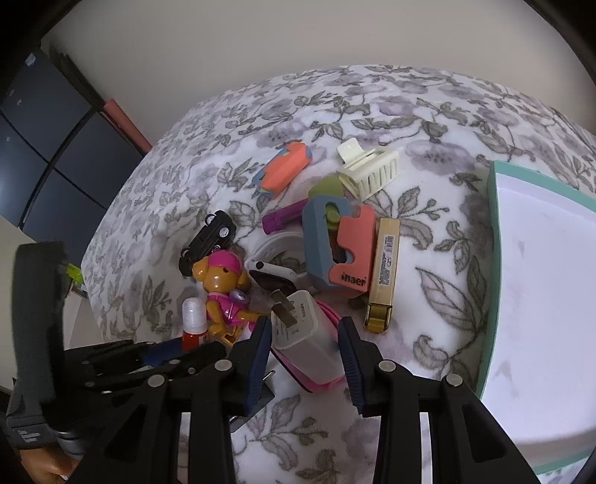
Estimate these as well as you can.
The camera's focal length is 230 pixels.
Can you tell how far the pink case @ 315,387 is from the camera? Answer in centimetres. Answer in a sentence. Along the camera's viewing axis, the pink case @ 315,387 is 12.8 cm out.
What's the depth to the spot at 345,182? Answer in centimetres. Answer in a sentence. The distance from the camera to the spot at 345,182 comes out to 19.3 cm.
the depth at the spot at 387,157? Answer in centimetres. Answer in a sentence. Looking through the camera, the spot at 387,157 is about 16.7 cm away.
